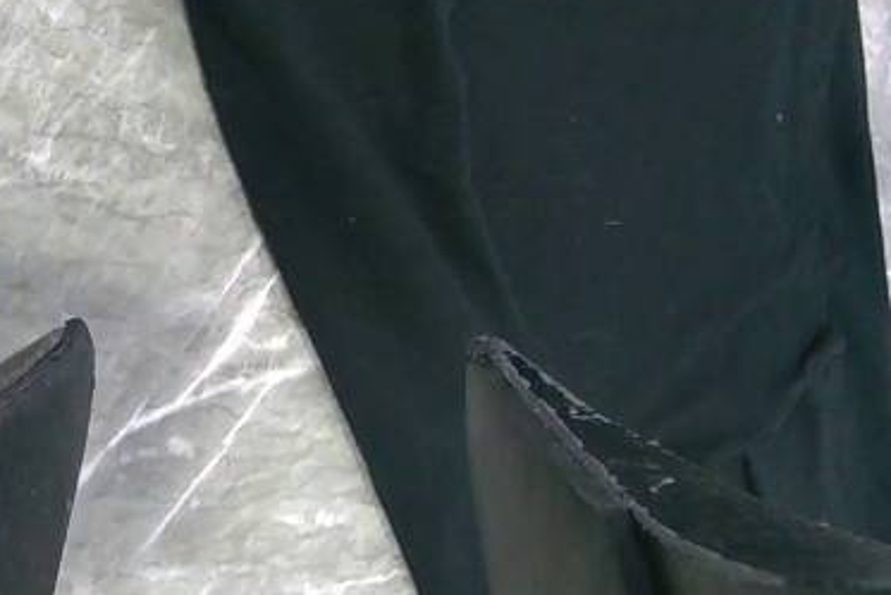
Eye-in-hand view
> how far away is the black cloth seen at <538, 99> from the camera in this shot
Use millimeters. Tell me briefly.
Roughly 296 mm.
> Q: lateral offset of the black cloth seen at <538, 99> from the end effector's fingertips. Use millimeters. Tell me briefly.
75 mm right, roughly.
